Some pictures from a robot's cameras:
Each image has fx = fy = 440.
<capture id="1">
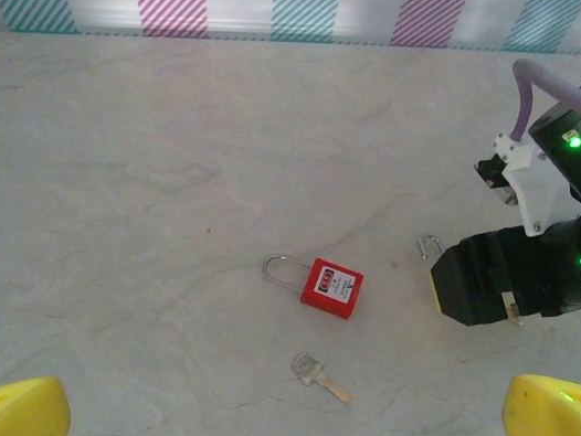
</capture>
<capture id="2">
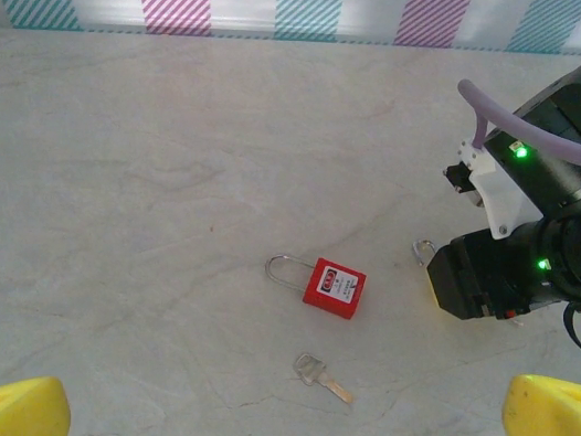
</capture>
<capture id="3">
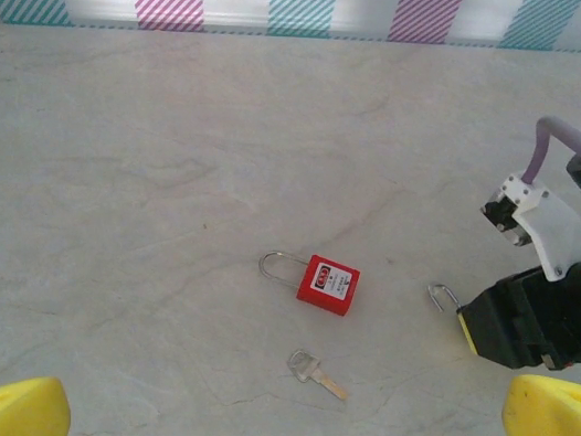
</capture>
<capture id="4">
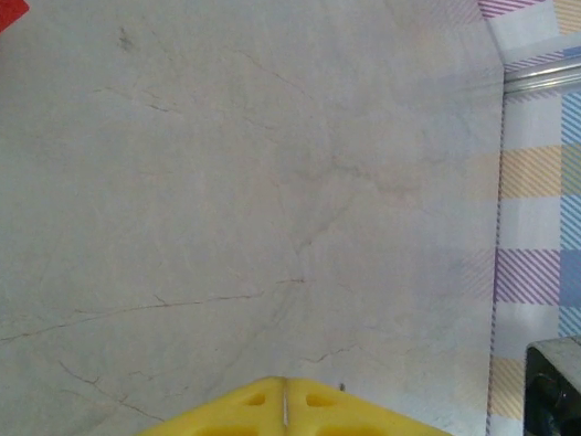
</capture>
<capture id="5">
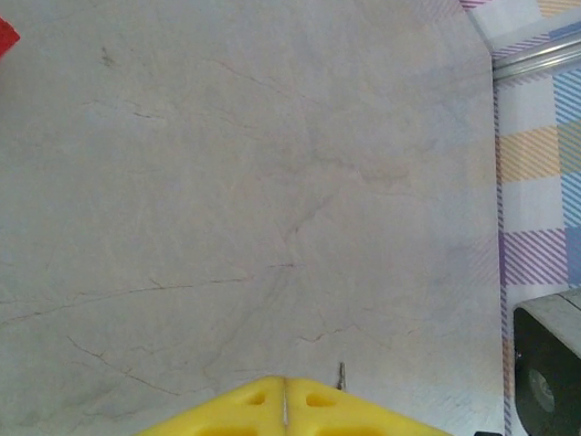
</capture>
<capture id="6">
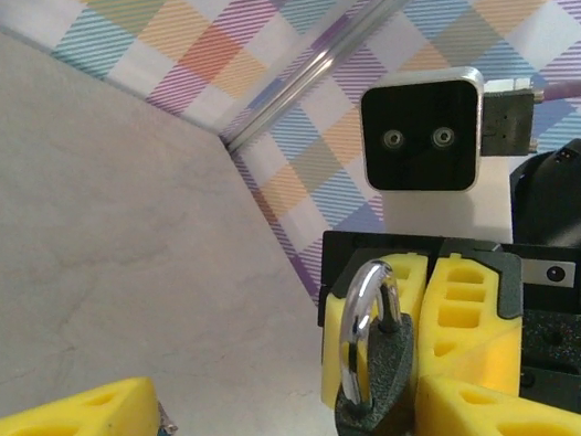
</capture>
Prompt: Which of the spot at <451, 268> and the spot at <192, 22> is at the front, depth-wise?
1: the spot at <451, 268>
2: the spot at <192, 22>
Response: 1

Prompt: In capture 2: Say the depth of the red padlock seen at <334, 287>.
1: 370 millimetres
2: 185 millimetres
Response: 1

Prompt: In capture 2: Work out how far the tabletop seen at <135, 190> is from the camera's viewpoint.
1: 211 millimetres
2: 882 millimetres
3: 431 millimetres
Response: 3

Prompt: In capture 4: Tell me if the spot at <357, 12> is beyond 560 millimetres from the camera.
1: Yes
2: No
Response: 2

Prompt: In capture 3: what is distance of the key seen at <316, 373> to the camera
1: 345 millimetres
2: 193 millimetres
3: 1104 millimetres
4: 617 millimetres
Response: 1

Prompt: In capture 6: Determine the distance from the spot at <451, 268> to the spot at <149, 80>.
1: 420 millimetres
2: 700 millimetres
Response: 2

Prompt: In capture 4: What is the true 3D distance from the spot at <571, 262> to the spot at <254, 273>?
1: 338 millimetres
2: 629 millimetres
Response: 2

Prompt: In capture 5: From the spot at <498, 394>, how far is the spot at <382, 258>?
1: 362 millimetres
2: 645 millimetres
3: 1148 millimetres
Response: 1

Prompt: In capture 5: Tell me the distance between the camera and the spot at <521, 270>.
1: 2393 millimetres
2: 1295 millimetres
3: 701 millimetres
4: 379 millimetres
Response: 3

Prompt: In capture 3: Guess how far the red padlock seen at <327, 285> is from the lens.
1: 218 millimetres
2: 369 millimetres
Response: 2

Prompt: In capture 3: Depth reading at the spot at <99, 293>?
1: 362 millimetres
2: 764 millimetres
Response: 1

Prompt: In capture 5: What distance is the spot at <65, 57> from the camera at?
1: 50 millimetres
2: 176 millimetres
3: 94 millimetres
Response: 2

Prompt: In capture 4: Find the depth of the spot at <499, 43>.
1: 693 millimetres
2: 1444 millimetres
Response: 1

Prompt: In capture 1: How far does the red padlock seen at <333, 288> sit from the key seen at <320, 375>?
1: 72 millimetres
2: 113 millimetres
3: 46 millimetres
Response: 1

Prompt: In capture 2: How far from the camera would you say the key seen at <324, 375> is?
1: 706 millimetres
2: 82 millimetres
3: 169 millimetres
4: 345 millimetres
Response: 4

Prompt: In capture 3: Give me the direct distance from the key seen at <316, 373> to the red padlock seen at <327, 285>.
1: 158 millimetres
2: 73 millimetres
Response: 2

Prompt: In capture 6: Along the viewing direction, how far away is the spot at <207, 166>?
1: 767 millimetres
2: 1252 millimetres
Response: 1

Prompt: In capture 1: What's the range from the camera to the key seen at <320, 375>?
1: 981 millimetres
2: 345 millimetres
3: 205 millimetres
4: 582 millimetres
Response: 2

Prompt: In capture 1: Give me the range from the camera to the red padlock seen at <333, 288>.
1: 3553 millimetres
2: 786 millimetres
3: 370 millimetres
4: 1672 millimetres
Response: 3

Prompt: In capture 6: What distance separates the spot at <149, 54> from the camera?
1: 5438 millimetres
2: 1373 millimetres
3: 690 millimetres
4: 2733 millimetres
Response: 3

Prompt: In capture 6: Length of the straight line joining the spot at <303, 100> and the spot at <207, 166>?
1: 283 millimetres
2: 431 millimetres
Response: 1

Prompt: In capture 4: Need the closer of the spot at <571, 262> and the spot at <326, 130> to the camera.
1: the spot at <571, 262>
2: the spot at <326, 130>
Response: 2

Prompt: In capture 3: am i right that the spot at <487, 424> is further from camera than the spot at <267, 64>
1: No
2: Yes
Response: 1

